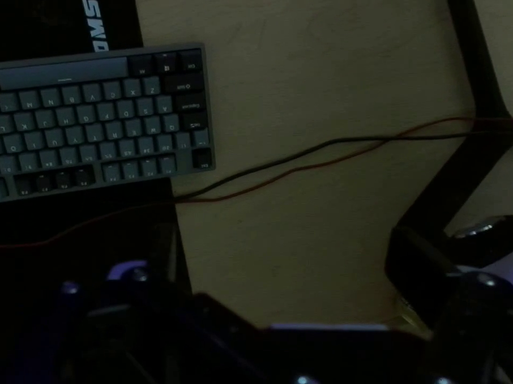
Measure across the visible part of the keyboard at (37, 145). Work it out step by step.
Real size ~ 13.0 cm
Opposite edges: (29, 60), (43, 195)
Size in the image = sqrt((43 - 29)**2 + (195 - 60)**2) = 136 px
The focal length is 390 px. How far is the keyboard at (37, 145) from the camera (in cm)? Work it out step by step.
Distance from the camera = focal length * real size / size in the image = 390 * 13.0 / 136 = 37.3 cm
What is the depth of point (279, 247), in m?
0.52
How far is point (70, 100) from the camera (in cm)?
37.4
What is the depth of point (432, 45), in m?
0.45
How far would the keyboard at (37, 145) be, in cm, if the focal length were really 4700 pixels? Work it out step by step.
Distance from the camera = focal length * real size / size in the image = 4700 * 13.0 / 136 = 449.3 cm
